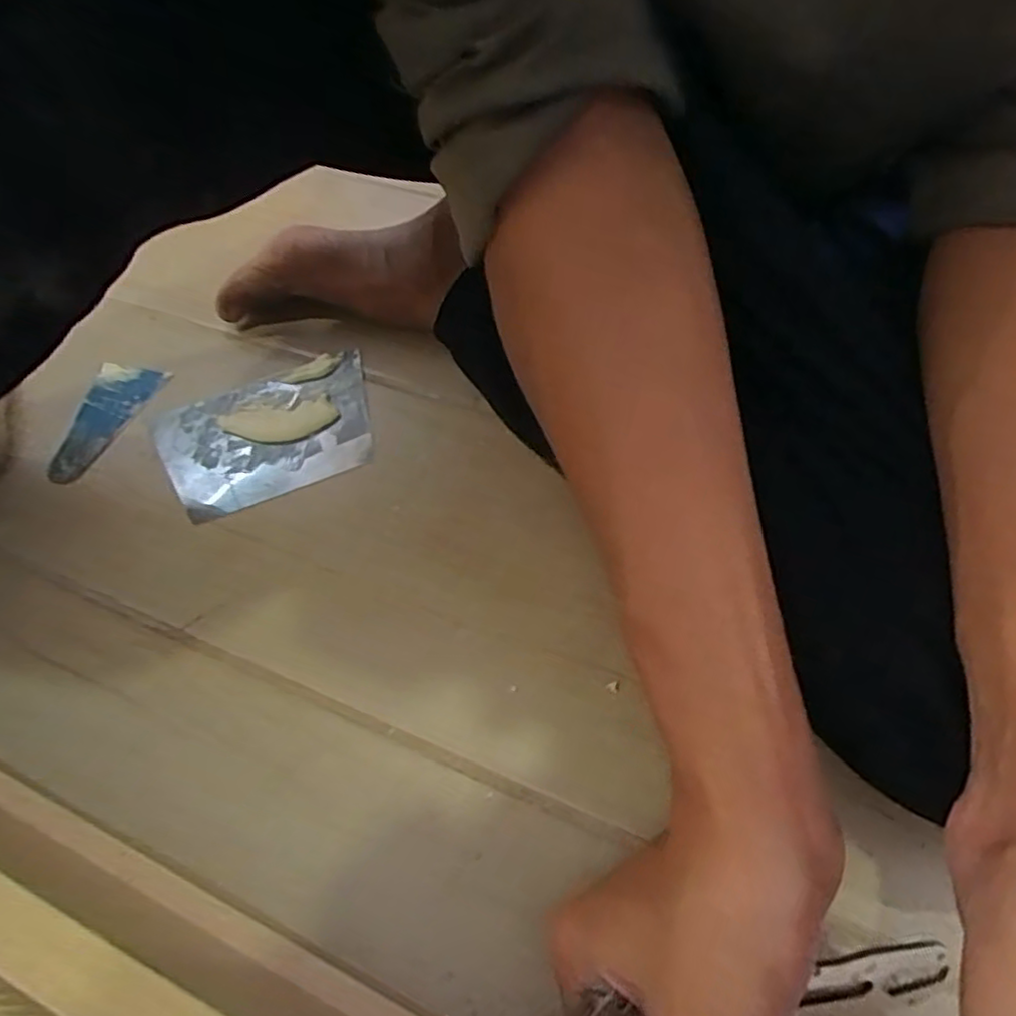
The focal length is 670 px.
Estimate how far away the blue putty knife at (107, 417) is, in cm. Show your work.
Opposite edges: (150, 368), (51, 482)
Real size parallel to the image plane ≈ 9.9 cm
Size in pixels = sqrt((150 - 51)^2 + (482 - 368)^2) = 151 px
Depth = focal length * real size / size in pixels = 670 * 9.9 / 151 = 43.9 cm
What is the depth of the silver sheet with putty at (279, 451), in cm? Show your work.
Opposite edges: (166, 474), (367, 400)
Real size parallel to the image plane ≈ 13.7 cm
Size in pixels = sqrt((367 - 166)^2 + (474 - 400)^2) = 214 px
Depth = focal length * real size / size in pixels = 670 * 13.7 / 214 = 42.9 cm
